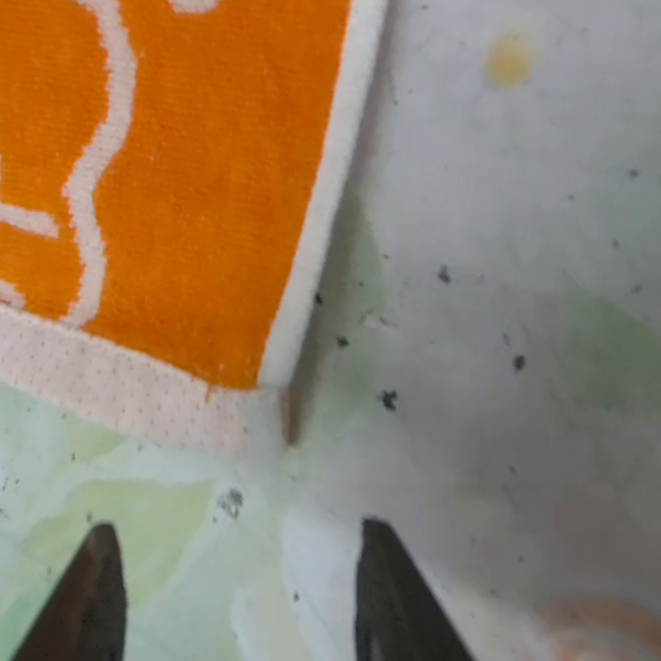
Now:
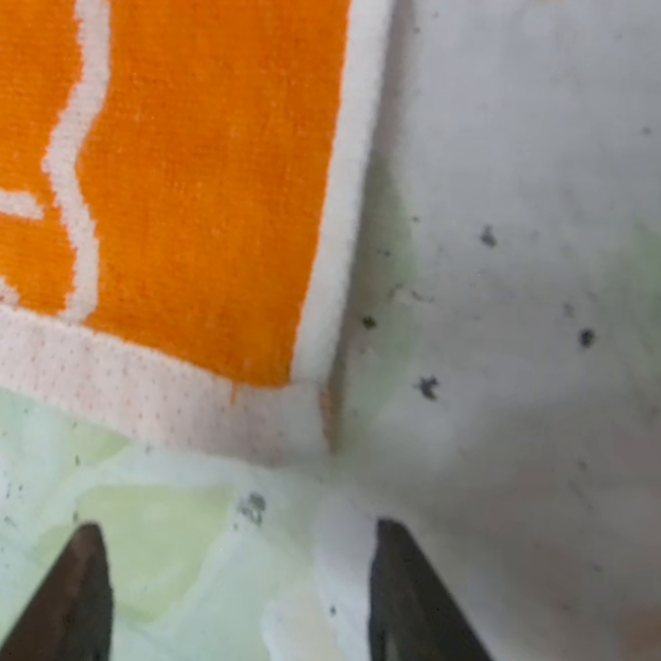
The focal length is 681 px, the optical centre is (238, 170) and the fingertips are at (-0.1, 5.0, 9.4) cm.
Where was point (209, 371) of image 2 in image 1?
[189, 373]
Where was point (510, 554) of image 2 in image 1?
[450, 546]
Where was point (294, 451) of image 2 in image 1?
[256, 446]
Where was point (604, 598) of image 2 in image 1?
[525, 585]
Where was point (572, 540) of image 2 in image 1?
[501, 535]
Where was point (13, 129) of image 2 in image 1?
[39, 157]
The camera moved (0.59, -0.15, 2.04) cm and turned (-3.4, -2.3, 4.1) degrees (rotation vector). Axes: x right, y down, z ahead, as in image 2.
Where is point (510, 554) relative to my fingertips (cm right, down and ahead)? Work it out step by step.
In image 1: (450, 546)
Lens distortion: small
Without the rotation = (450, 546) rotated by (3.4, 2.3, -4.1) degrees = (498, 483)
Parallax in y = 483 - 554 = -71 px
Pixels from centre = 483 - 170 = 313 px
Depth = (focal length × move down - pixels from centre × move ahead) / parallax = (681 × (-0.15) - 313 × 2.04) / (-71) = (-102.15 - 638.52) / (-71) = -740.67 / (-71) = 10.4 cm
Right of the camera ≈ 4.2 cm
Down from the camera ≈ 5.5 cm
From the fingertips = (right, down, depth) - fingertips = (4.2, 5.5, 10.4) - (-0.1, 5.0, 9.4) = (4.3, 0.5, 1.0) cm
Between the fingers? maybe
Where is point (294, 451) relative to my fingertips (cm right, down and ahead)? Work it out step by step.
In image 1: (256, 446)
Lens distortion: small
Without the rotation = (256, 446) rotated by (3.4, 2.3, -4.1) degrees = (301, 398)
Parallax in y = 398 - 451 = -53 px
Pixels from centre = 398 - 170 = 228 px
Depth = (focal length × move down - pixels from centre × move ahead) / parallax = (681 × (-0.15) - 228 × 2.04) / (-53) = (-102.15 - 465.12) / (-53) = -567.27 / (-53) = 10.7 cm
Right of the camera ≈ 0.9 cm
Down from the camera ≈ 4.1 cm
From the fingertips = (right, down, depth) - fingertips = (0.9, 4.1, 10.7) - (-0.1, 5.0, 9.4) = (1.0, -0.9, 1.3) cm
Between the fingers? no
